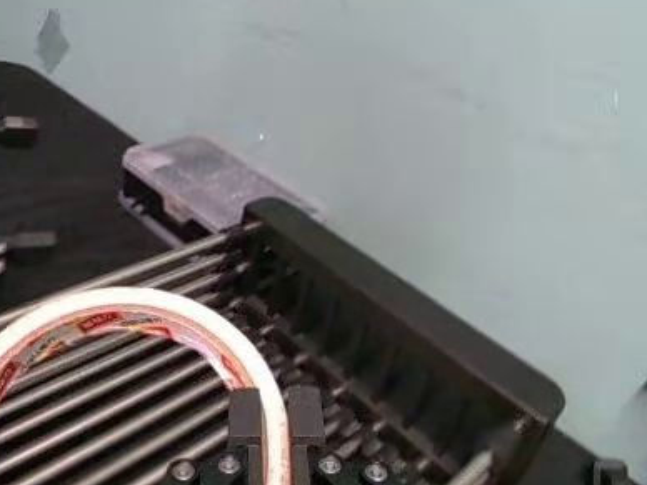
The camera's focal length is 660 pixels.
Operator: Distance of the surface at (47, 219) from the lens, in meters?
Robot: 0.510 m
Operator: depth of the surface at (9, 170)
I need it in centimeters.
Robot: 55.8 cm
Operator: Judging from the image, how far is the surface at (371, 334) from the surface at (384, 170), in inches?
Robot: 5.5 in
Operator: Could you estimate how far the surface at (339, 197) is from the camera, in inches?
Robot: 20.2 in
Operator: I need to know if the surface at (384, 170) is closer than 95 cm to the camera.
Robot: Yes
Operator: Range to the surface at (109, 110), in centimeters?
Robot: 68.7 cm
